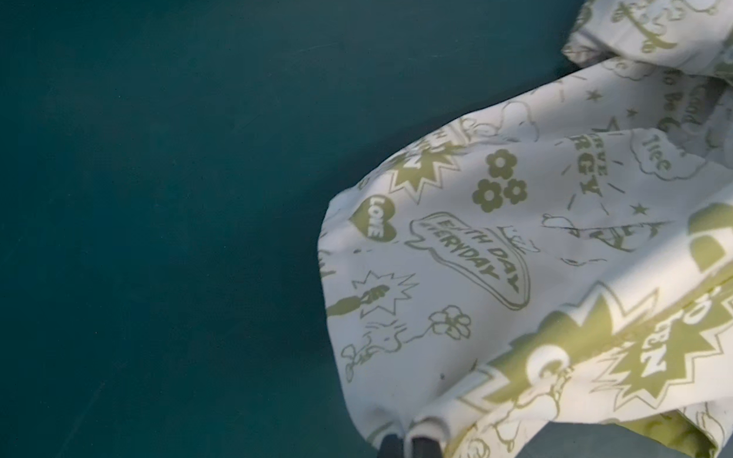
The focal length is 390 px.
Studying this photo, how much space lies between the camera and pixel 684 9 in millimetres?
216

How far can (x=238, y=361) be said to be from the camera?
0.276m

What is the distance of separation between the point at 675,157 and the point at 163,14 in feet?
1.383

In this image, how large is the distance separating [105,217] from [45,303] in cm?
6.8

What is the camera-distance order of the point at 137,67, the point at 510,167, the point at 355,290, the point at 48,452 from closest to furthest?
the point at 355,290 → the point at 510,167 → the point at 48,452 → the point at 137,67

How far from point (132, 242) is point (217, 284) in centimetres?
7.6

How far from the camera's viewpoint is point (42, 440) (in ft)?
0.932

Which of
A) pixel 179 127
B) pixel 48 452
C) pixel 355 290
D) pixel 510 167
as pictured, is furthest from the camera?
pixel 179 127

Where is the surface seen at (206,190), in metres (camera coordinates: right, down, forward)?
(-0.121, -0.027, 0.316)

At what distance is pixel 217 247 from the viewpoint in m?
0.302

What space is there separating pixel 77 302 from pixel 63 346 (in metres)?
0.029

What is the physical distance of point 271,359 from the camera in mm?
273

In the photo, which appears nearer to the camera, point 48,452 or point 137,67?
point 48,452

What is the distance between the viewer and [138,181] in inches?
12.92

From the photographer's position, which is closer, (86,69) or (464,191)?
(464,191)

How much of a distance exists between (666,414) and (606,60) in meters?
0.207

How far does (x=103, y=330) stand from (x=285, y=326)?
132 millimetres

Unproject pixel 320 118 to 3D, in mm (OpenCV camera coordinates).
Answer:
(-35, -81, 318)

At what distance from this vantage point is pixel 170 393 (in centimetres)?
27.8

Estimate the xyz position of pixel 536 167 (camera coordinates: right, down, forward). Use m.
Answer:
(0.104, -0.034, 0.230)

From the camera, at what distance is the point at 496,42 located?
310 millimetres

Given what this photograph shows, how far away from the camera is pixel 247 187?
0.311 meters

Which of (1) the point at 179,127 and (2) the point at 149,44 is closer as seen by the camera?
(1) the point at 179,127
